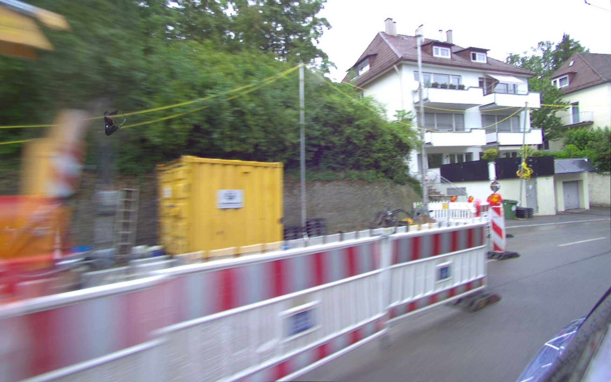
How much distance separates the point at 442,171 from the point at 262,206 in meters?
17.4

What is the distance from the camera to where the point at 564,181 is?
21467mm

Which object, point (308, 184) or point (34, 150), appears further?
point (308, 184)

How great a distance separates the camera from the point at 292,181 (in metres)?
11.5

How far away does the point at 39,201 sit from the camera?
3120mm

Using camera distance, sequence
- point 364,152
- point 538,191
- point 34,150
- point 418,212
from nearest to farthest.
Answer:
1. point 34,150
2. point 418,212
3. point 364,152
4. point 538,191

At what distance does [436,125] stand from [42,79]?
22.8m

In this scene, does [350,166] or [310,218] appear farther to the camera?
[350,166]

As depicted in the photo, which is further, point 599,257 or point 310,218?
point 310,218

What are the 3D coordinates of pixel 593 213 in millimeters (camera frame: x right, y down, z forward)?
(17689, 1547, 19173)

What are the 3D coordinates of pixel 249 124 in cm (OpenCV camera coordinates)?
(-164, -192, 1003)

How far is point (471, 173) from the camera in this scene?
1854 centimetres

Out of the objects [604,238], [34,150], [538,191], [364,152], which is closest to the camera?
[34,150]

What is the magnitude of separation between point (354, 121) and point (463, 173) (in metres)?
9.64

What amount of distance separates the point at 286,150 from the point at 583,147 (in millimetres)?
28208

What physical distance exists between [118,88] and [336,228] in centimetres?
963

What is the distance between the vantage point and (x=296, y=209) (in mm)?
11408

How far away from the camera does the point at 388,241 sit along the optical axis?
980cm

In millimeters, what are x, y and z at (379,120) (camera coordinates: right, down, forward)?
(3384, -2787, 13776)

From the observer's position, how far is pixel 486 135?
21.9 m

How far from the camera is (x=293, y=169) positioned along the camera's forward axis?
468 inches

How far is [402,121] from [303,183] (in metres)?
6.84

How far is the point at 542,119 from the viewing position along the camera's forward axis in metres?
30.3
